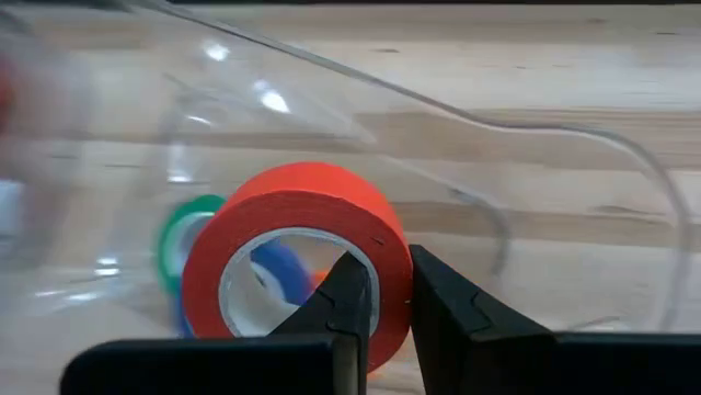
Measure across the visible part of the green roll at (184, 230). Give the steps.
Real span ≈ 5.2 cm
Endpoints: (159, 279), (203, 195)
Span in the image = √((203 − 159)² + (279 − 195)²) = 95 px
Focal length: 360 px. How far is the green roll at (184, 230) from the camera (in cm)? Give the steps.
Distance = focal length × real span ÷ span in the image = 360 × 5.2 ÷ 95 = 19.7 cm
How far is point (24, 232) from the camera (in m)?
0.237
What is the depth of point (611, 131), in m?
0.200
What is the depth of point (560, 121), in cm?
20.4
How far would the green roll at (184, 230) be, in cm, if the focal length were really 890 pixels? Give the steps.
Distance = focal length × real span ÷ span in the image = 890 × 5.2 ÷ 95 = 48.7 cm
